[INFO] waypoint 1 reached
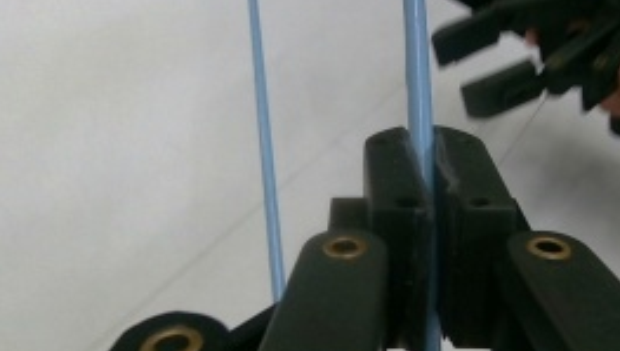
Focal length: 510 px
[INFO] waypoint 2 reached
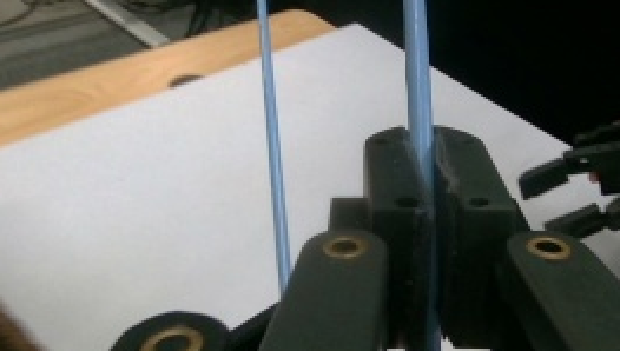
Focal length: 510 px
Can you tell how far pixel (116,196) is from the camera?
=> 40.9 centimeters
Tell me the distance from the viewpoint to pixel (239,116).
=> 50.9 centimeters
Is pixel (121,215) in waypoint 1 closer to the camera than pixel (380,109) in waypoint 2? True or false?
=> True
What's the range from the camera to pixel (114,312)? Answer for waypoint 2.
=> 33.4 centimeters
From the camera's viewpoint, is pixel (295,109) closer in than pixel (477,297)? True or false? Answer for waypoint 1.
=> False
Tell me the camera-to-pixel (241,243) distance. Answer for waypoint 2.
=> 38.9 centimeters
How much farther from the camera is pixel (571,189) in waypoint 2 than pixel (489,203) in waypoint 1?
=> 40.8 centimeters
